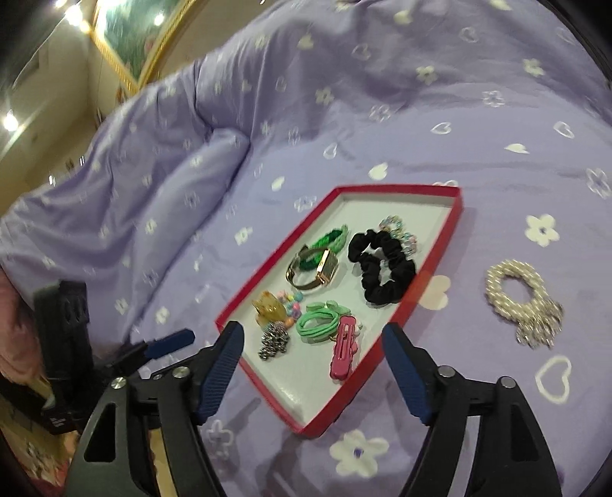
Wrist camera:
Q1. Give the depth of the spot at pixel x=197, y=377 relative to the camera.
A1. About 7.2 centimeters from the camera.

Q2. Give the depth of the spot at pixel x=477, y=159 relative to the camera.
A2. About 24.6 centimeters from the camera.

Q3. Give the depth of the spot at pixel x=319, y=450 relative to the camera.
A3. About 13.3 centimeters from the camera.

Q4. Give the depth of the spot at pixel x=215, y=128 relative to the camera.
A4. About 73.4 centimeters from the camera.

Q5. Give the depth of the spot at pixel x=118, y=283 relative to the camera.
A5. About 51.2 centimeters from the camera.

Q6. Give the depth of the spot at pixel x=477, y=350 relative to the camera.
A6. About 13.6 centimeters from the camera.

